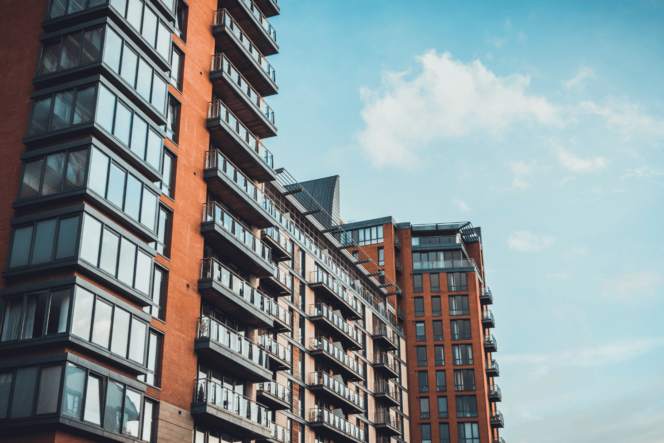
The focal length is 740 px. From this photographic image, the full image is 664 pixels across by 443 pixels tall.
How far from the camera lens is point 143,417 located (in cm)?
2833

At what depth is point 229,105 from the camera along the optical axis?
42.1 m

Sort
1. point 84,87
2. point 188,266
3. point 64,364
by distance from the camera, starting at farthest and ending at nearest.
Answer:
point 188,266 → point 84,87 → point 64,364

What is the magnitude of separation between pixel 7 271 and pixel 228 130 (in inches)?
604

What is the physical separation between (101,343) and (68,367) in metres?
1.84

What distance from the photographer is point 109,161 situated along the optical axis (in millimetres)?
28906

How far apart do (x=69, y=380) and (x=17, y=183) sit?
8.67m

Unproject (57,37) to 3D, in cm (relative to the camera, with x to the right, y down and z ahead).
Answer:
(-1161, -775, 3106)

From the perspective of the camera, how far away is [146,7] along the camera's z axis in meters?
33.6

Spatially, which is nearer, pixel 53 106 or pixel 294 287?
pixel 53 106

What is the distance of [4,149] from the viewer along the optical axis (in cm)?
2977

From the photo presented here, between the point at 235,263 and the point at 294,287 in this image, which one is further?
the point at 294,287

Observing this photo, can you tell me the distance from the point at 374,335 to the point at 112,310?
4890cm

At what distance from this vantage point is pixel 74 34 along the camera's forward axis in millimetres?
30734

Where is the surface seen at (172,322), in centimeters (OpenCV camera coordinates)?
(-700, 443, 3231)

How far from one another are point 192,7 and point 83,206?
16.8 meters

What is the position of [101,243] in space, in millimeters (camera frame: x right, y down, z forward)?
(-8630, 821, 27531)

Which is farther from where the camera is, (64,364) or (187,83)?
(187,83)

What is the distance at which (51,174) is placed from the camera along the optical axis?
28.3 m

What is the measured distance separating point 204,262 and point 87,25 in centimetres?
1211

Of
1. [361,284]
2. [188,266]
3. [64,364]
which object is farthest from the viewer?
[361,284]

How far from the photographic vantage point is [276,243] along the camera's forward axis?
171 ft

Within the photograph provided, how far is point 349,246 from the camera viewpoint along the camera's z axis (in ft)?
229
